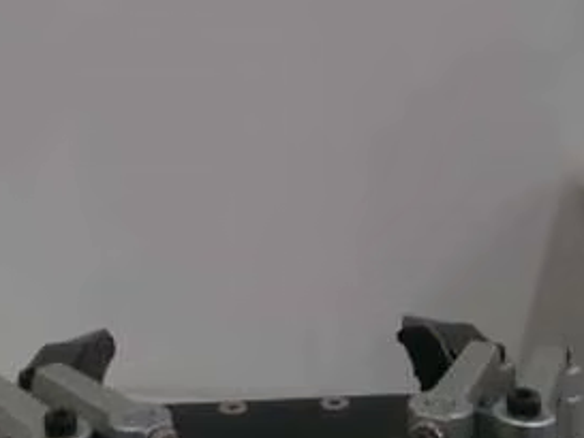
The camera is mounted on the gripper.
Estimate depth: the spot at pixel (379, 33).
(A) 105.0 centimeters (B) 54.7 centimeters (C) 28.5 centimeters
B
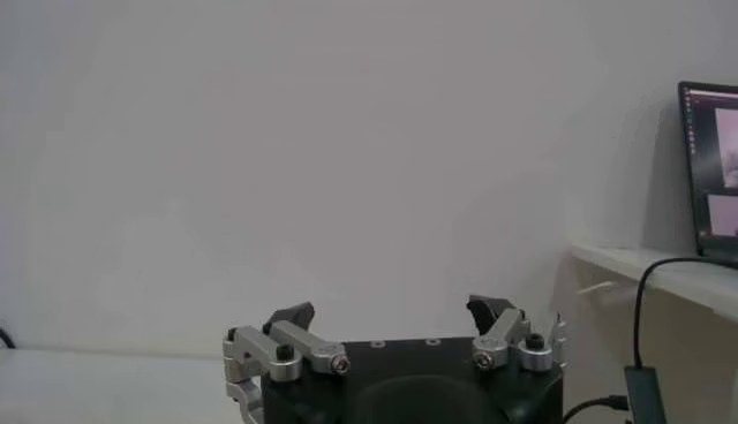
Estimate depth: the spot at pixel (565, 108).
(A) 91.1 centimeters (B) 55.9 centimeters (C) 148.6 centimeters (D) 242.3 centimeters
B
